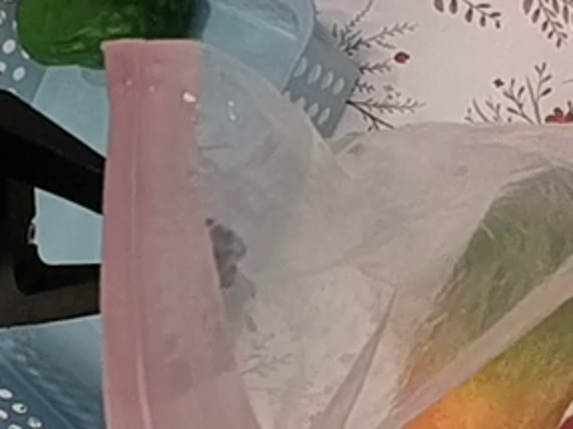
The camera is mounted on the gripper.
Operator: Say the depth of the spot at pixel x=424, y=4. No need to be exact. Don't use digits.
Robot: three hundred nine millimetres
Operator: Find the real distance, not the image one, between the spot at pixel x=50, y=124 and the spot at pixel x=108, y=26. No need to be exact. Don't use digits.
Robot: one hundred seventy millimetres
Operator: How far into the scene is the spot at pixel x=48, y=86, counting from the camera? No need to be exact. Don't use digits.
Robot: four hundred three millimetres
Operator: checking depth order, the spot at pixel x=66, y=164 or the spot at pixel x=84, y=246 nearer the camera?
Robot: the spot at pixel x=66, y=164
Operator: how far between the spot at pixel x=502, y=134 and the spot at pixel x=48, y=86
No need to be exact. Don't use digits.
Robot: two hundred seventy-two millimetres
